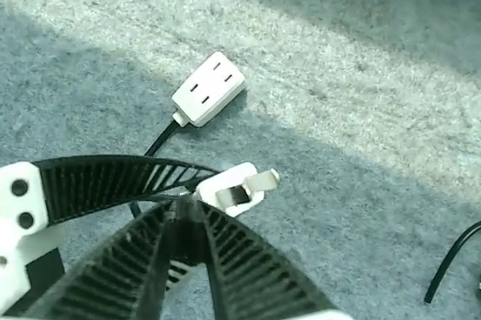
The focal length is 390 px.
How long would the outlet socket be if I held it up to a ruler? Report lengths in inches. No need to be exact.
2
Before the grasp: does the outlet socket fit within a 3 inches grip aperture? (Y/N)
Y
I want to know how far the outlet socket is from the camera. Report lengths in inches. No need to be exact.
11
